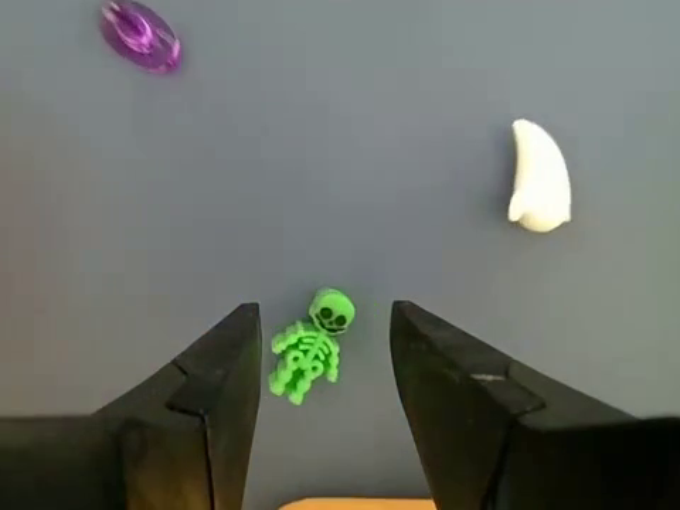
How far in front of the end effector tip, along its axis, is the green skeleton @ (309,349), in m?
0.017 m.
